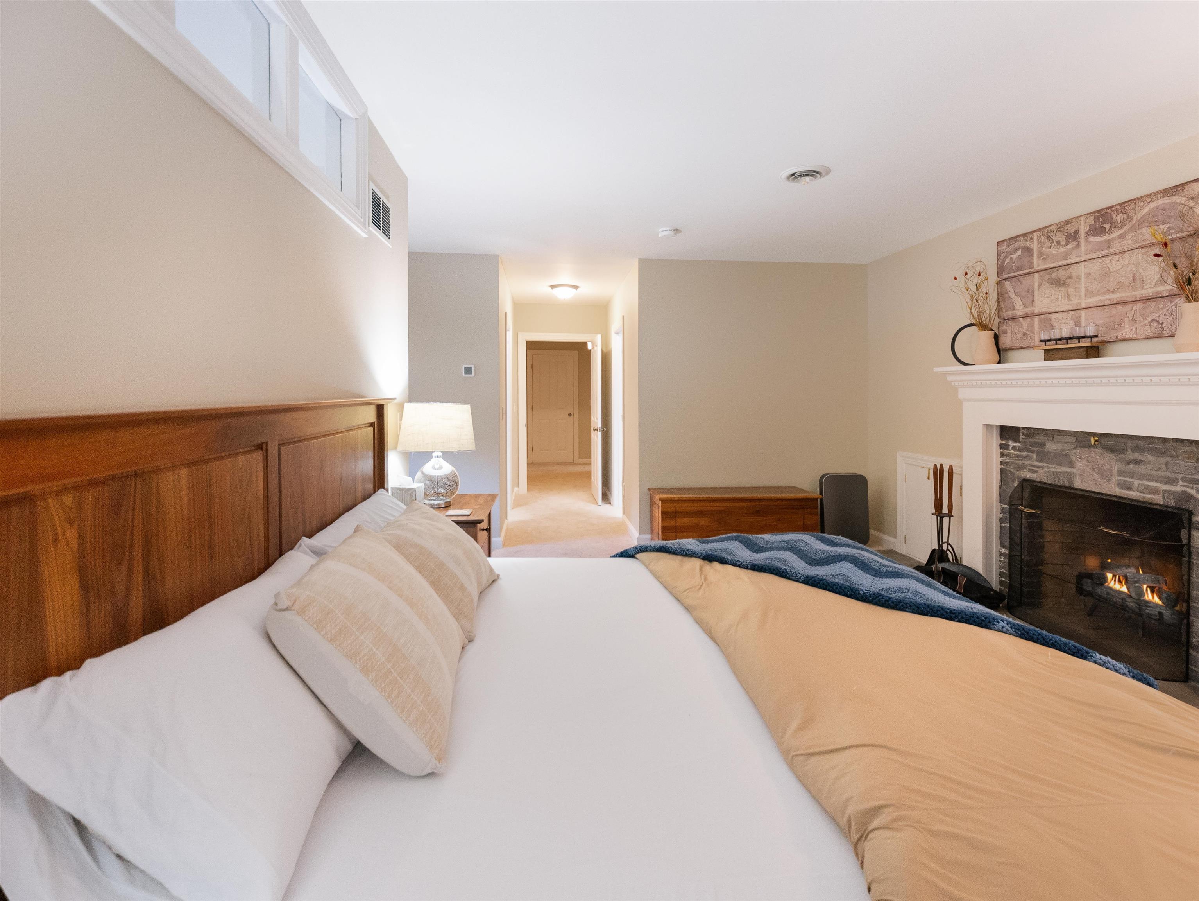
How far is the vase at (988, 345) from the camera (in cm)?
359.0
